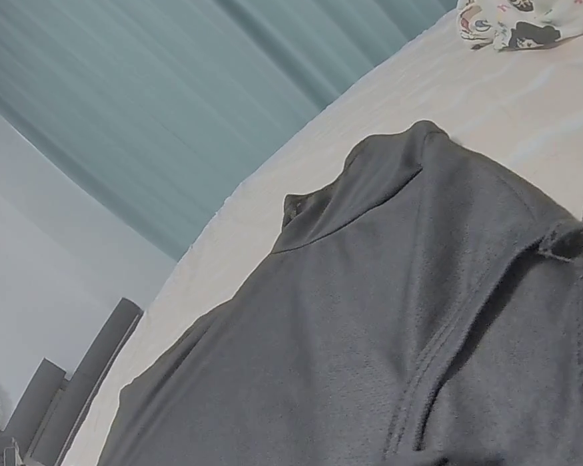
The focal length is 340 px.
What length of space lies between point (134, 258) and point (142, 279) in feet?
0.56

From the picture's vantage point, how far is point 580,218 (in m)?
0.10

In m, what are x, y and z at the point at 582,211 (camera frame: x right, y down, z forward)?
(0.101, -0.012, 0.096)

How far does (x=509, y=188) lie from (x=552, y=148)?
0.04 meters

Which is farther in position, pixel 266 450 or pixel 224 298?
pixel 224 298

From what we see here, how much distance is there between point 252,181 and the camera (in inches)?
48.30

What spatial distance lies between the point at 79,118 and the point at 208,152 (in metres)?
0.93

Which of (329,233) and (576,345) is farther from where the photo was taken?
(329,233)

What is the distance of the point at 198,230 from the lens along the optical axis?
2439mm

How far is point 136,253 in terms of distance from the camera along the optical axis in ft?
8.49

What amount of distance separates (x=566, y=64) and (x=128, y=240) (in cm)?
279.7

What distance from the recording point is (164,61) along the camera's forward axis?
67.94 inches

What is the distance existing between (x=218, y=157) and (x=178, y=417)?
1876 mm

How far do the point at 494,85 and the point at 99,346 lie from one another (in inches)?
97.62

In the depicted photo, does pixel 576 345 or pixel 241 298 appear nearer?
pixel 576 345

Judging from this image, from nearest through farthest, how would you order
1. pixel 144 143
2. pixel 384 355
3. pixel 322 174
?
pixel 384 355
pixel 322 174
pixel 144 143

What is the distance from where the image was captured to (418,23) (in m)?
1.25

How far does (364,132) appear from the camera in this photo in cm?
44.6

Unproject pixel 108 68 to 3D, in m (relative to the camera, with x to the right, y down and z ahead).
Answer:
(-1.026, -0.919, 1.827)

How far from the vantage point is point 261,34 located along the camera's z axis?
4.946 ft

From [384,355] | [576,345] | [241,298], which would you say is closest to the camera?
[576,345]

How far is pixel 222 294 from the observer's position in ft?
1.38

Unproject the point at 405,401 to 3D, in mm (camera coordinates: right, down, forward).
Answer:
(36, 55, 100)
